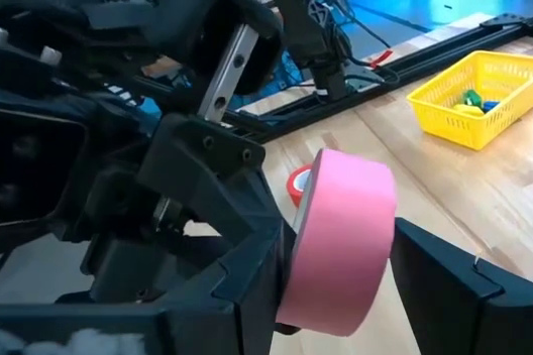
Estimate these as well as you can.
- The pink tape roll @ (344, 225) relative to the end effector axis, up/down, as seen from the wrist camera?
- 0.5 inches up
